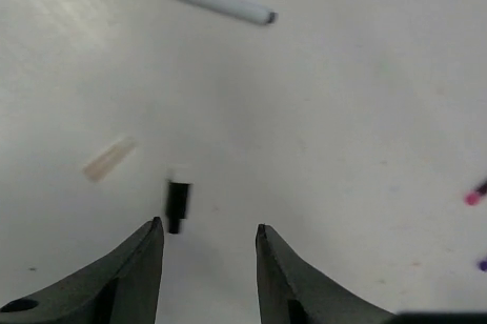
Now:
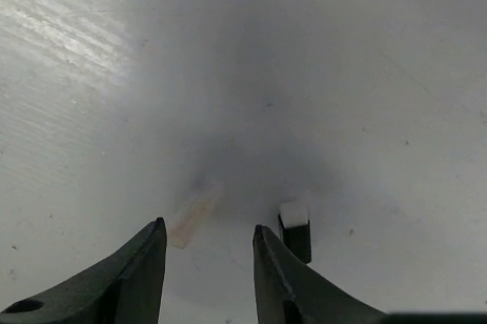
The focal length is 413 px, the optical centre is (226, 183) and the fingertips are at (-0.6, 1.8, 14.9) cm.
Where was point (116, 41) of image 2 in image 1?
[95, 15]
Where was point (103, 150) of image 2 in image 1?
[57, 85]
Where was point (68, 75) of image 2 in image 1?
[54, 23]
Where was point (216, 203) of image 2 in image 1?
[130, 152]
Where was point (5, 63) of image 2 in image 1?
out of view
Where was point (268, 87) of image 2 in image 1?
[182, 79]
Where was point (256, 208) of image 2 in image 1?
[156, 165]
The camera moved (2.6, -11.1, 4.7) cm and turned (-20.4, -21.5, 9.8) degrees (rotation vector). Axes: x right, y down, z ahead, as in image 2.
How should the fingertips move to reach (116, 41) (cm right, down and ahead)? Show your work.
In image 1: (95, 15)
Lens distortion: small
With the camera's turn undone = (95, 15) rotated by (20.4, 21.5, -9.8) degrees = (199, -158)
Parallax in y = -158 − 41 = -199 px
Pixels from centre = -158 − 183 = -341 px
Depth = (focal length × move down − pixels from centre × move ahead) / parallax = (413 × (-11.1) − (-341) × 4.7) / (-199) = (-4584.3 − (-1602.7)) / (-199) = -2981.6 / (-199) = 15.0 cm
Right of the camera = (x − centre x) × depth / focal length = (116 − 226) × 15.0 / 413 = -4.0 cm
Down from the camera = (y − centre y) × depth / focal length = (41 − 183) × 15.0 / 413 = -5.2 cm
Offset = (right, down, depth) − fingertips = (-4.0, -5.2, 15.0) − (-0.6, 1.8, 14.9) = (-3.4, -7.0, 0.1) cm
Is that point where the fingertips would close? no
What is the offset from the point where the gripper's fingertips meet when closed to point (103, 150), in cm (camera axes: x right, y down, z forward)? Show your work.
In image 1: (57, 85)
Lens distortion: small
With the camera's turn undone = (57, 85) rotated by (20.4, 21.5, -9.8) degrees = (182, -55)
Parallax in y = -55 − 150 = -205 px
Pixels from centre = -55 − 183 = -238 px
Depth = (focal length × move down − pixels from centre × move ahead) / parallax = (413 × (-11.1) − (-238) × 4.7) / (-205) = (-4584.3 − (-1118.6)) / (-205) = -3465.7 / (-205) = 16.9 cm
Right of the camera = (x − centre x) × depth / focal length = (103 − 226) × 16.9 / 413 = -5.0 cm
Down from the camera = (y − centre y) × depth / focal length = (150 − 183) × 16.9 / 413 = -1.4 cm
Offset = (right, down, depth) − fingertips = (-5.0, -1.4, 16.9) − (-0.6, 1.8, 14.9) = (-4.4, -3.2, 2.0) cm
Is that point where the fingertips would close? no
